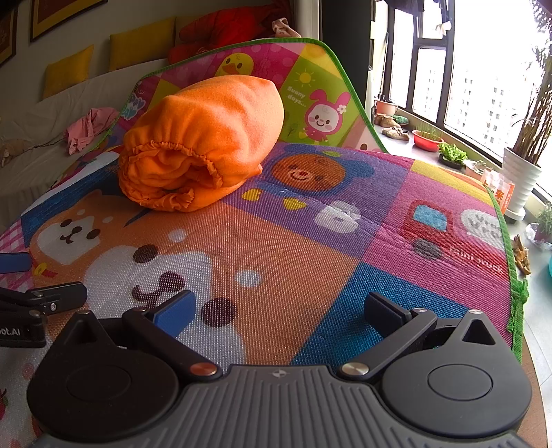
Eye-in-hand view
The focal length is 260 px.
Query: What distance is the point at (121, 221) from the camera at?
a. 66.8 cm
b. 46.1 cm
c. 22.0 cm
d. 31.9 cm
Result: c.
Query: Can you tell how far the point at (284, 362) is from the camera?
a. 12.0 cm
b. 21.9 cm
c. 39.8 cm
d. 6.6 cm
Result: a.
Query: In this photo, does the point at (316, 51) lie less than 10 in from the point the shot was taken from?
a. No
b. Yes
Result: a.
